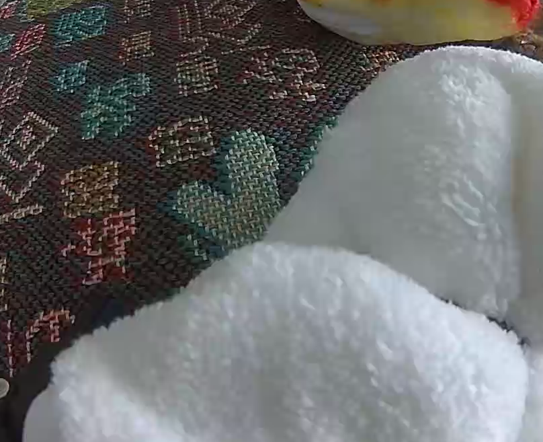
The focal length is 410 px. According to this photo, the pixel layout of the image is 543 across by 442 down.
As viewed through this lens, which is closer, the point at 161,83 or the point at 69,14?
the point at 161,83

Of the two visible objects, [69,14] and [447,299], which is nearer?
[447,299]

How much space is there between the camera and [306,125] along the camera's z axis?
0.153 metres

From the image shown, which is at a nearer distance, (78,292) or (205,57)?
(78,292)

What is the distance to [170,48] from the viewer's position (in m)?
0.184

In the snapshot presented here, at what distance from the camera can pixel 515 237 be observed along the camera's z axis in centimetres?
6.1

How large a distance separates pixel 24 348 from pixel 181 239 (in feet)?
0.216

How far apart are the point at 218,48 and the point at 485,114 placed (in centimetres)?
14.7

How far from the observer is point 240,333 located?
55 millimetres

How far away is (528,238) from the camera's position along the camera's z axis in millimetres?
60

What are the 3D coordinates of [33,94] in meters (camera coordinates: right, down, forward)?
(-0.120, -0.059, 0.174)

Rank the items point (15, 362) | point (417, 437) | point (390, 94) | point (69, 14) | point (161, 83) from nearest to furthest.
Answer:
point (417, 437) → point (390, 94) → point (15, 362) → point (161, 83) → point (69, 14)

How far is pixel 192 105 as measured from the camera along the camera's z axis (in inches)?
6.37

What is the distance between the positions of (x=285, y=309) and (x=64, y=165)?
0.431ft

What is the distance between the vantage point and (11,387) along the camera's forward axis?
73mm

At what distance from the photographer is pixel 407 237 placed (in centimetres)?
6.4

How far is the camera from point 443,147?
0.063 metres

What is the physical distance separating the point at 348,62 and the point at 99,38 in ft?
0.437

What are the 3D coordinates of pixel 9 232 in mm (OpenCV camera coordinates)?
(-100, 7, 136)

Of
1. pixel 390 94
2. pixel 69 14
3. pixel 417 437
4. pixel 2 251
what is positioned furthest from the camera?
pixel 69 14

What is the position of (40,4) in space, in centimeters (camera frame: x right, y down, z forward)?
(-16.6, -14.6, 22.9)

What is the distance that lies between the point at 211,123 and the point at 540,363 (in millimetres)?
135

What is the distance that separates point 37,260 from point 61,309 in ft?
0.074
